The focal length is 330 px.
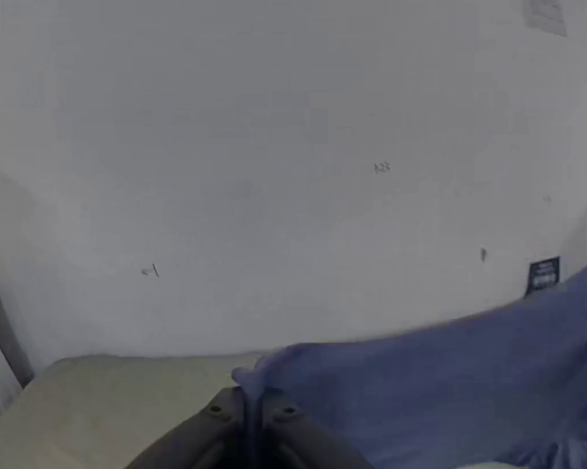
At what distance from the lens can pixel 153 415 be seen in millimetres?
622

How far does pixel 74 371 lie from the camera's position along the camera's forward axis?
2.467 feet

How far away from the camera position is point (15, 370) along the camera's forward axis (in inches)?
34.15

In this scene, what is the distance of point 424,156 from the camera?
0.804 meters

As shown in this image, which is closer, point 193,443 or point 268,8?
point 193,443

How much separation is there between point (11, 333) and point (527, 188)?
1.813 metres

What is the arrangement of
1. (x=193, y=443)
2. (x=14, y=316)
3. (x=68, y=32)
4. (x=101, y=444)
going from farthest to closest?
(x=14, y=316) → (x=68, y=32) → (x=101, y=444) → (x=193, y=443)

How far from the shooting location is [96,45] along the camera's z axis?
0.632 metres

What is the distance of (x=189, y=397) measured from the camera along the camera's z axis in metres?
0.688

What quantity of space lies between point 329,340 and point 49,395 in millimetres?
825

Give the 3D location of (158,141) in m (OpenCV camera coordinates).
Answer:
(-0.322, -0.232, 0.727)

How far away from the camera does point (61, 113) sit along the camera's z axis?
67.1cm

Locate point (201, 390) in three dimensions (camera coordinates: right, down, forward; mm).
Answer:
(-220, 385, 716)

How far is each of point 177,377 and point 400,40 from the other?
1.045m

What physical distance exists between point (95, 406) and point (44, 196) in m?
0.592

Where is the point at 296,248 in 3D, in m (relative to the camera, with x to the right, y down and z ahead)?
(0.009, 0.036, 0.837)

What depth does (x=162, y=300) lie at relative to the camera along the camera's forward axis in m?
0.845

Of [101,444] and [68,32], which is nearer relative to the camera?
[101,444]

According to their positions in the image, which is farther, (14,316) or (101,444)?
(14,316)

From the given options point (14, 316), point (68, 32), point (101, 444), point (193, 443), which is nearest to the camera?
point (193, 443)

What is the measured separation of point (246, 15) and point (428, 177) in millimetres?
608

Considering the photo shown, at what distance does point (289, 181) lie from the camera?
2.586 ft

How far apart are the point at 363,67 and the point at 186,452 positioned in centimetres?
82.6
